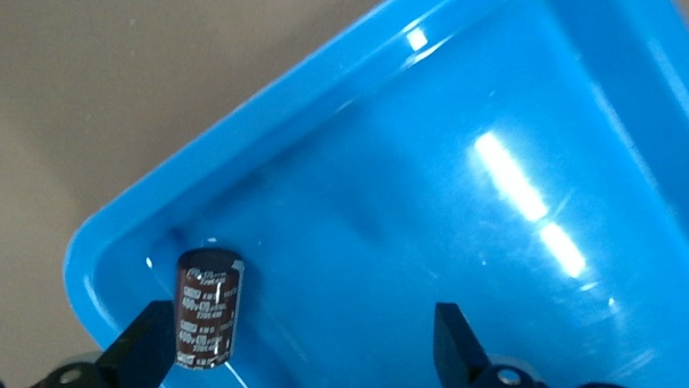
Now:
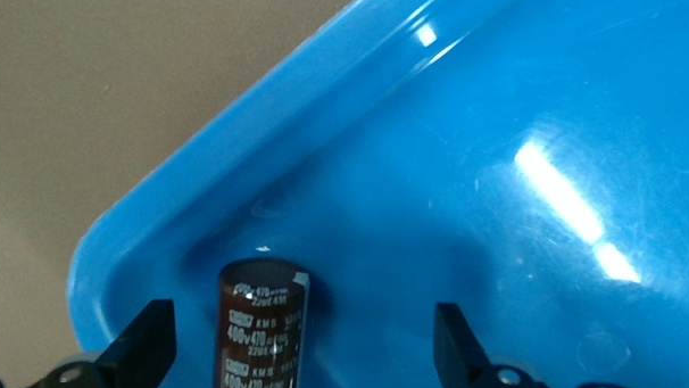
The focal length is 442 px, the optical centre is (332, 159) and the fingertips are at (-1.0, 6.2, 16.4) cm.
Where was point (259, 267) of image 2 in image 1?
[208, 256]
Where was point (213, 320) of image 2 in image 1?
[172, 291]
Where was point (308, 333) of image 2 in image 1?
[241, 303]
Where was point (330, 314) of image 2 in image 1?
[260, 290]
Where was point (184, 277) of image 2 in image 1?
[151, 260]
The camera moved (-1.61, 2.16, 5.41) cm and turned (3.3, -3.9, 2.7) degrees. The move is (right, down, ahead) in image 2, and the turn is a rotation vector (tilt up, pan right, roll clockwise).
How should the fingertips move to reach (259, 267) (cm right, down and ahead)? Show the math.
Match in image 1: (208, 256)
Lens distortion: small
Without the rotation = (208, 256) rotated by (-3.3, 3.9, -2.7) degrees = (244, 286)
Parallax in y = 286 - 267 = 19 px
Pixels from centre = 286 - 159 = 127 px
Depth = (focal length * move down - pixels from centre * move ahead) / parallax = (442 * 2.16 - 127 * 5.41) / 19 = (954.72 - 687.07) / 19 = 267.65 / 19 = 14.1 cm
Right of the camera = (x - centre x) * depth / focal length = (259 - 332) * 14.1 / 442 = -2.3 cm
Down from the camera = (y - centre y) * depth / focal length = (267 - 159) * 14.1 / 442 = 3.4 cm
Offset = (right, down, depth) - fingertips = (-2.3, 3.4, 14.1) - (-1.0, 6.2, 16.4) = (-1.3, -2.8, -2.3) cm
Between the fingers? no
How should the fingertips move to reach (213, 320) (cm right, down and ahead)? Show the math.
Match in image 1: (172, 291)
Lens distortion: small
Without the rotation = (172, 291) rotated by (-3.3, 3.9, -2.7) degrees = (209, 323)
Parallax in x = 209 - 213 = -4 px, too small to triangulate
Depth ~ 15.7 cm
Right of the camera = (x - centre x) * depth / focal length = (213 - 332) * 15.7 / 442 = -4.2 cm
Down from the camera = (y - centre y) * depth / focal length = (320 - 159) * 15.7 / 442 = 5.7 cm
Offset = (right, down, depth) - fingertips = (-4.2, 5.7, 15.7) - (-1.0, 6.2, 16.4) = (-3.2, -0.5, -0.7) cm
Between the fingers? maybe
